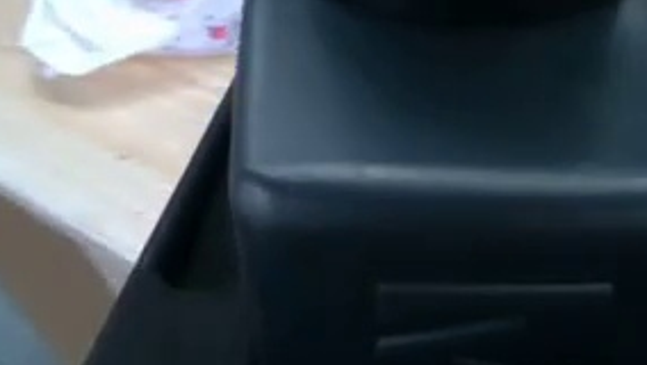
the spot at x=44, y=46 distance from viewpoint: 0.603 m
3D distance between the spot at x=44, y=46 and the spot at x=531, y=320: 0.606 m
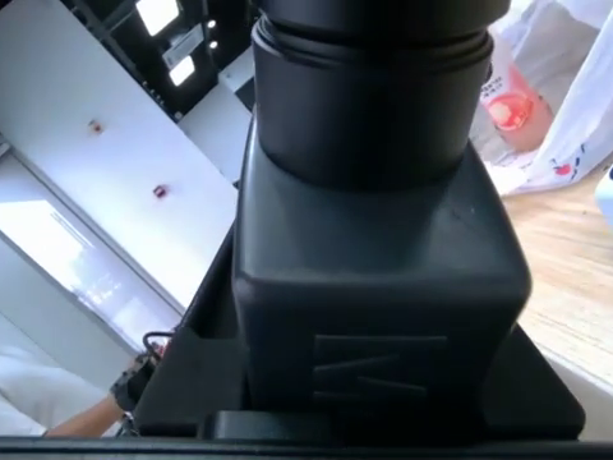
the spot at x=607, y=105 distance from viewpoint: 0.384 m
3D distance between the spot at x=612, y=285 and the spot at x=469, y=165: 0.304 m
